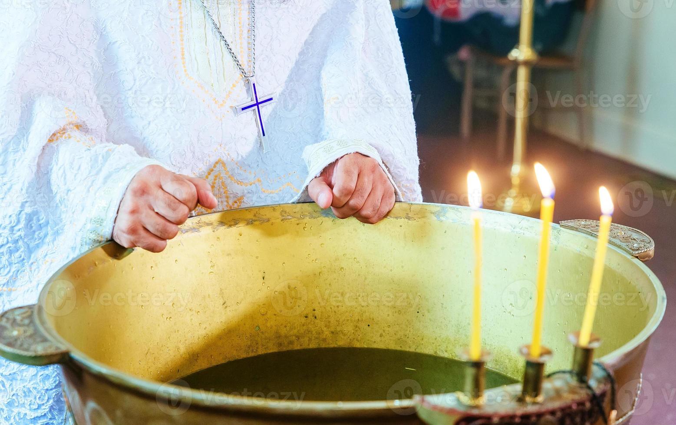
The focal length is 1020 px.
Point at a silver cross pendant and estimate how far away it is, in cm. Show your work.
Location: (257, 109)
Edge pixels: (251, 76), (264, 152)
Size in pixels = √((264 - 251)² + (152 - 76)²) = 77 px
Physical size ≈ 11.7 cm
Depth = focal length × physical size / size in pixels = 1020 × 11.7 / 77 = 155.0 cm
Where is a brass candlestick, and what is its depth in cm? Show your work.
Location: (474, 378)
Edge pixels: (472, 405), (481, 351)
Size in pixels = √((481 - 472)² + (405 - 351)²) = 55 px
Physical size ≈ 4.5 cm
Depth = focal length × physical size / size in pixels = 1020 × 4.5 / 55 = 83.5 cm
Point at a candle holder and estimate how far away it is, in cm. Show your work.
Location: (533, 374)
Edge pixels: (530, 403), (541, 347)
Size in pixels = √((541 - 530)² + (403 - 347)²) = 57 px
Physical size ≈ 4.8 cm
Depth = focal length × physical size / size in pixels = 1020 × 4.8 / 57 = 85.9 cm
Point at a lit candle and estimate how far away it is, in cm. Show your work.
Location: (543, 254)
Edge pixels: (537, 357), (544, 168)
Size in pixels = √((544 - 537)² + (357 - 168)²) = 189 px
Physical size ≈ 15.6 cm
Depth = focal length × physical size / size in pixels = 1020 × 15.6 / 189 = 84.2 cm
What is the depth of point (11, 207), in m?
1.328
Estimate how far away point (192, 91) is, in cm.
149.1
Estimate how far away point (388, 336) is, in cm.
141.3
